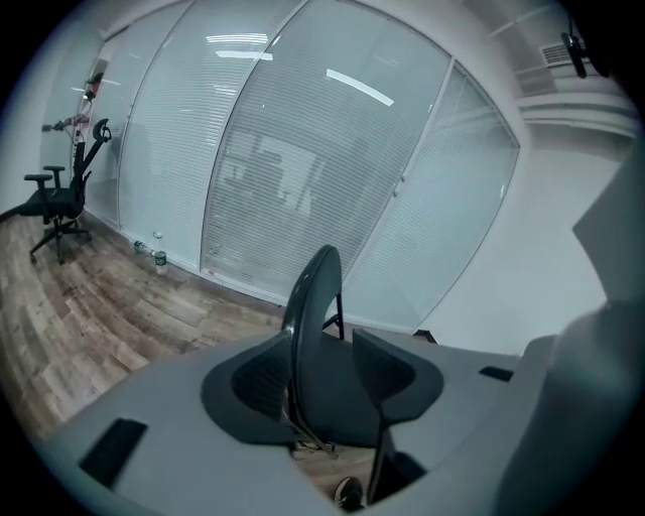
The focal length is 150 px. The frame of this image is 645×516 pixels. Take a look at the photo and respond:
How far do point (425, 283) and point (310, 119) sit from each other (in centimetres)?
155.1

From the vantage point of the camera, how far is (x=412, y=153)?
0.779 metres

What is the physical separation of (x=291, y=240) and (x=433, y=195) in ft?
3.471

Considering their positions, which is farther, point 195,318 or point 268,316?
point 268,316

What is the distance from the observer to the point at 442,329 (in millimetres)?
1395

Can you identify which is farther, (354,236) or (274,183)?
(354,236)

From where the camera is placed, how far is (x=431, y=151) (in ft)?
2.512

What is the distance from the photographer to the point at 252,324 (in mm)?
946

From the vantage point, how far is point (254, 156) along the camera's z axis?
2.531 feet

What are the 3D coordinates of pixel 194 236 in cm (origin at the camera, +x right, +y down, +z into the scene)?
(-96.6, -15.9, 93.5)

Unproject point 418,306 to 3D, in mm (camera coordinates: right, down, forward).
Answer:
(979, 507, 1370)

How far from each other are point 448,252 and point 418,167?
30.66 inches

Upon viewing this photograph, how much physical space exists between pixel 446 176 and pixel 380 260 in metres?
0.801

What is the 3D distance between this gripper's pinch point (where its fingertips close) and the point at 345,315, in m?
1.313

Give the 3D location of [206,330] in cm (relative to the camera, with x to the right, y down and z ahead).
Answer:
(-71.0, 44.2, 73.9)

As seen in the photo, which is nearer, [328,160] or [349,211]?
[328,160]

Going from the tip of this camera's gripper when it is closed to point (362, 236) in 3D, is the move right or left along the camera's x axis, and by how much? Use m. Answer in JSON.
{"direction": "right", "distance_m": 0.263}

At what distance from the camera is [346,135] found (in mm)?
749

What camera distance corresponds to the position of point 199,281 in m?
0.985

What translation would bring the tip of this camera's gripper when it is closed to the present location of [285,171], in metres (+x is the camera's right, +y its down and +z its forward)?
(-0.231, -0.567, 0.717)

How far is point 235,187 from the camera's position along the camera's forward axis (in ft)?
2.754

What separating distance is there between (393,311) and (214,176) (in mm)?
1833

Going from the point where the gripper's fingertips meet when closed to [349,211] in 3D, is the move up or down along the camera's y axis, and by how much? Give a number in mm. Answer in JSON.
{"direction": "up", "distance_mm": 353}

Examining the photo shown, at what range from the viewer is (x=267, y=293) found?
1.181m

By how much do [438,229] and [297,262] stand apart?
1119 mm
